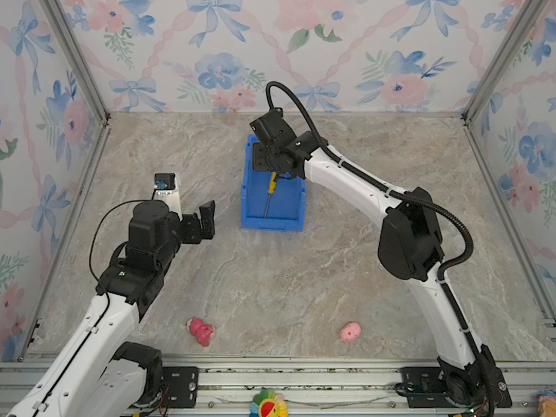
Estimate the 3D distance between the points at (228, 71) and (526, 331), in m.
0.97
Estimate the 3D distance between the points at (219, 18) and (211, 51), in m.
0.10
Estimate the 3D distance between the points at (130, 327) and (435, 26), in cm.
99.4
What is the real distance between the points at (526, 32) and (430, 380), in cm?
86.9
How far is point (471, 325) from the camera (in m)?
0.83
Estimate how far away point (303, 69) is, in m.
1.13
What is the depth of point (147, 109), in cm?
124.8
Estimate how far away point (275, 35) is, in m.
1.04
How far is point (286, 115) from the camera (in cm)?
122.5
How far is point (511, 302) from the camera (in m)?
0.86
